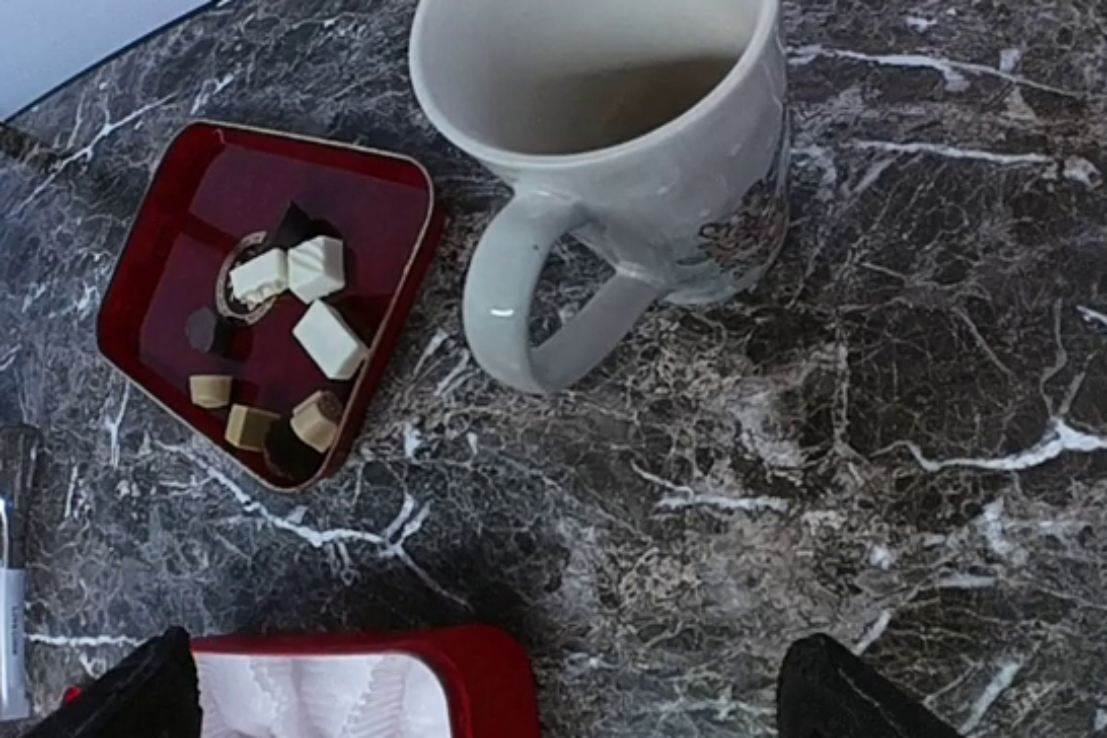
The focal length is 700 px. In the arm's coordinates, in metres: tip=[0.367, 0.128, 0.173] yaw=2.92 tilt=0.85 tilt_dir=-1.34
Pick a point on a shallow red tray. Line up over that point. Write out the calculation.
Shallow red tray: at (228, 179)
Spot straight below the gripper: (689, 594)
Offset right in the image ≈ -0.260 m
Offset up in the image ≈ 0.234 m
Image right, in the arm's axes = (cos(yaw), sin(yaw)) = (cos(2.92), sin(2.92)) = (-0.976, 0.220)
Image up, in the arm's axes = (-sin(yaw), cos(yaw)) = (-0.220, -0.976)
Move = offset right * image right + offset up * image up = -0.260 * (-0.976, 0.220) + 0.234 * (-0.220, -0.976) = (0.202, -0.286) m
Goal = tip + move = (0.367, 0.128) + (0.202, -0.286) = (0.569, -0.158) m
Distance to move = sqrt(0.202^2 + (-0.286)^2) = 0.350 m
Lined up to begin with (within 0.02 m)? 0.350 >= 0.02, so no
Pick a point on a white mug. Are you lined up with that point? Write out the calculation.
White mug: at (597, 53)
Spot straight below the gripper: (689, 594)
Offset right in the image ≈ 0.002 m
Offset up in the image ≈ 0.164 m
Image right, in the arm's axes = (cos(yaw), sin(yaw)) = (cos(2.92), sin(2.92)) = (-0.976, 0.220)
Image up, in the arm's axes = (-sin(yaw), cos(yaw)) = (-0.220, -0.976)
Move = offset right * image right + offset up * image up = 0.002 * (-0.976, 0.220) + 0.164 * (-0.220, -0.976) = (-0.038, -0.160) m
Goal = tip + move = (0.367, 0.128) + (-0.038, -0.160) = (0.329, -0.032) m
Distance to move = sqrt((-0.038)^2 + (-0.160)^2) = 0.164 m
Lined up (within 0.02 m)? 0.164 >= 0.02, so no
